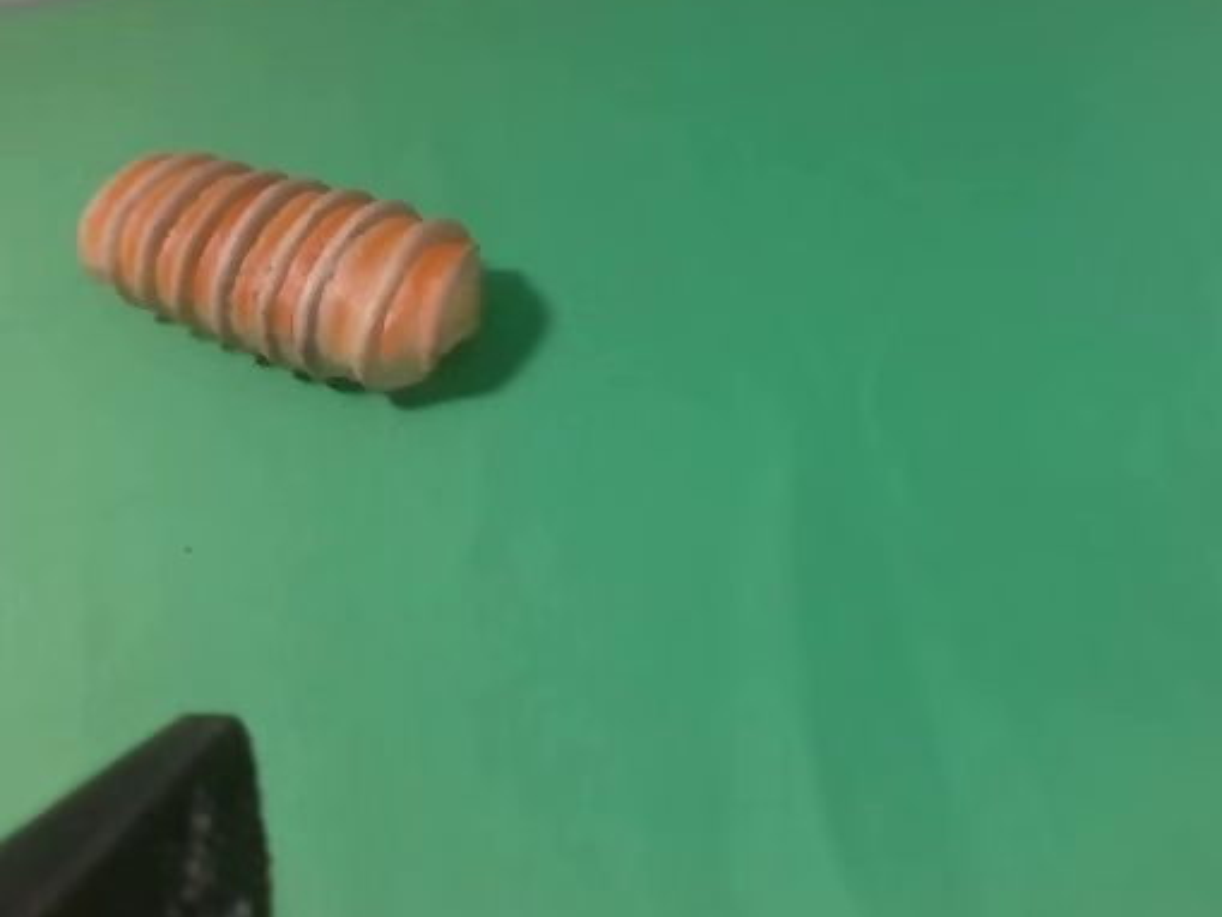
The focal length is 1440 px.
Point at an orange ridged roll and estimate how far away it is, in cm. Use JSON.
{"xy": [313, 277], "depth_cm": 44.3}
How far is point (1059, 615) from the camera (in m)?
0.39
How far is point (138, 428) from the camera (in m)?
0.47
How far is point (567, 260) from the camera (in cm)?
49.6
